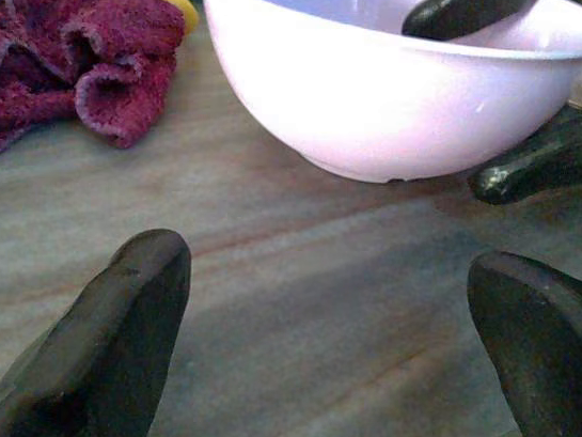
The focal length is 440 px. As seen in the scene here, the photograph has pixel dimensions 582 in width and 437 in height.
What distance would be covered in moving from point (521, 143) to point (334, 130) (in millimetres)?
57

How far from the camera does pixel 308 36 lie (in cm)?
11.1

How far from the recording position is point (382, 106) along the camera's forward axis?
0.117 m

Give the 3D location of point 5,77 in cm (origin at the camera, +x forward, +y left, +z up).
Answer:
(16.5, 10.6, 5.2)

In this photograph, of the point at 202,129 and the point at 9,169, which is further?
the point at 202,129

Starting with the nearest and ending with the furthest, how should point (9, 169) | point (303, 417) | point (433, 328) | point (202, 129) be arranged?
point (303, 417), point (433, 328), point (9, 169), point (202, 129)

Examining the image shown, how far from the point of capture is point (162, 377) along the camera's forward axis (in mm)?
85

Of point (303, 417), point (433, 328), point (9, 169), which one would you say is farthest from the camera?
point (9, 169)

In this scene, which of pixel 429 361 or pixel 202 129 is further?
pixel 202 129

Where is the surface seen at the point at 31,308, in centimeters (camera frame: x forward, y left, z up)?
(11.0, 6.6, -2.3)

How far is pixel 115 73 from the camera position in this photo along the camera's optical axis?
17.3cm

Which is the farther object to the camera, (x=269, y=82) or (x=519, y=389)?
(x=269, y=82)

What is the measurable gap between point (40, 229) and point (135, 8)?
0.109 meters

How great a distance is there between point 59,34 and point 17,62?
0.024 m

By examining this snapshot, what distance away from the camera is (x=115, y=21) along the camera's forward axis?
0.175 metres

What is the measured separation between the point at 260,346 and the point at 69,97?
13.0 cm

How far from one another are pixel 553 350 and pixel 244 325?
0.070 m

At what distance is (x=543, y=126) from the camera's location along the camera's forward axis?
0.428ft

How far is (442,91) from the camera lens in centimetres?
10.9

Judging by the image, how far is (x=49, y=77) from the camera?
18.1cm

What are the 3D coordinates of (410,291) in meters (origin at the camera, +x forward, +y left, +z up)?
(0.127, -0.035, -0.021)

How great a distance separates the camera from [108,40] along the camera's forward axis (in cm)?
16.8

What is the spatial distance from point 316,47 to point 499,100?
4.9 centimetres
